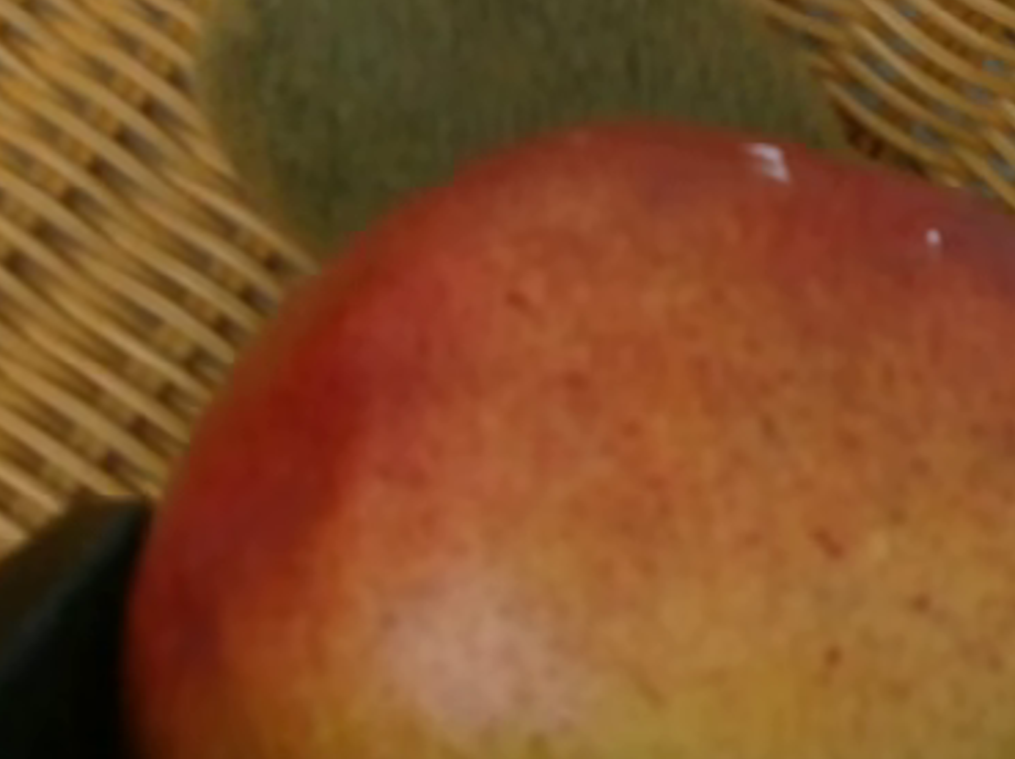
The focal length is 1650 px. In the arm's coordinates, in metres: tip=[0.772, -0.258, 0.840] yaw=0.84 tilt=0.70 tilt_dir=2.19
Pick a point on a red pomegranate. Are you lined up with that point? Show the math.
Red pomegranate: at (700, 477)
Going straight down, the gripper lands at: (690, 581)
Error right in the image ≈ -0.007 m
Error up in the image ≈ 0.003 m
Image right, in the arm's axes = (cos(yaw), sin(yaw)) = (cos(0.84), sin(0.84)) = (0.667, 0.745)
Image up, in the arm's axes = (-sin(yaw), cos(yaw)) = (-0.745, 0.667)
Move = error right · image right + error up · image up = -0.007 · (0.667, 0.745) + 0.003 · (-0.745, 0.667) = (-0.007, -0.003) m
New position = tip + move = (0.772, -0.258) + (-0.007, -0.003) = (0.765, -0.261) m
Distance to move = √((-0.007)² + (-0.003)²) = 0.008 m
Lined up (within 0.02 m)? 0.008 < 0.02, so yes
